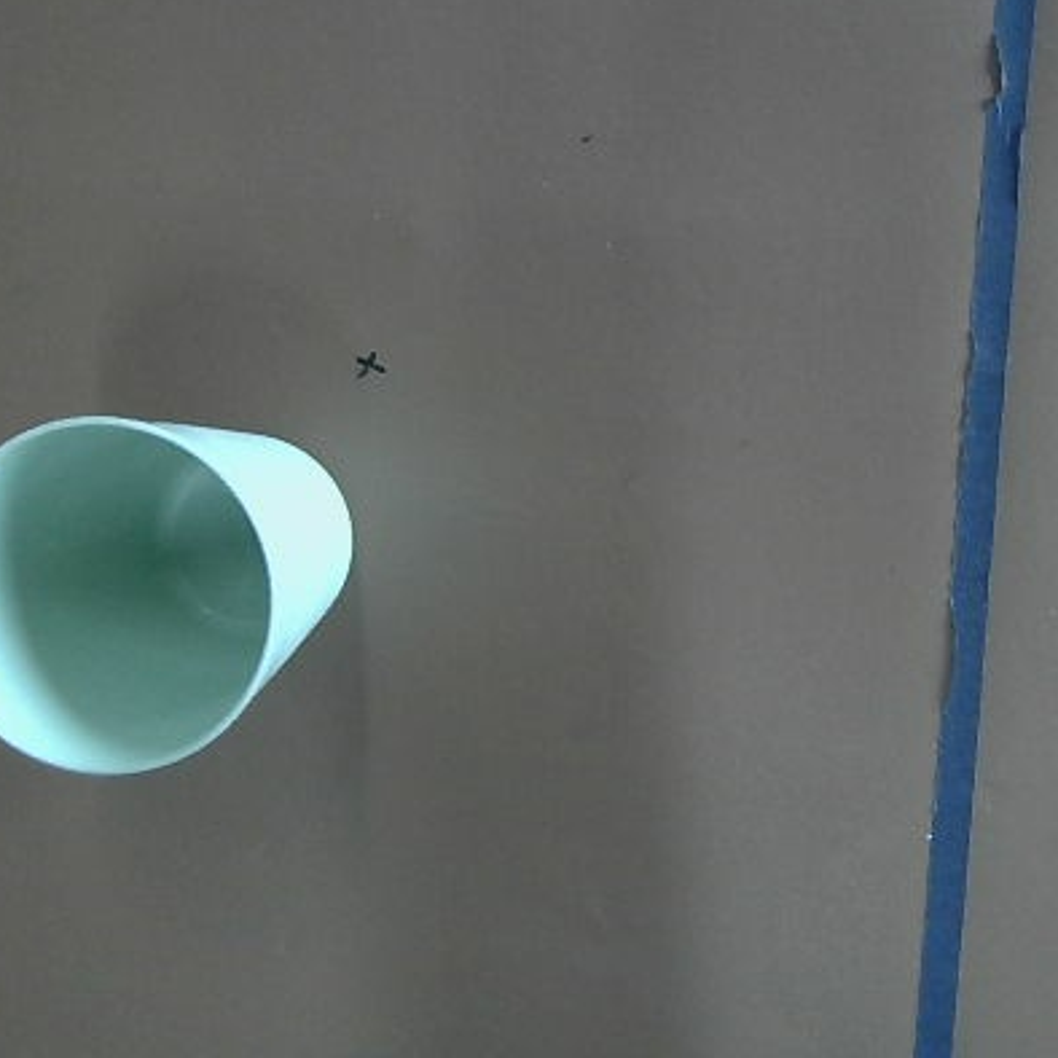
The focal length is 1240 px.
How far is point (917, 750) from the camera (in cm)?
33.0
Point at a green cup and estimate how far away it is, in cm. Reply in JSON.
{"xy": [127, 573], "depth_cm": 32.7}
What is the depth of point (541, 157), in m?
0.33
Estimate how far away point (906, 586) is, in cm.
32.8
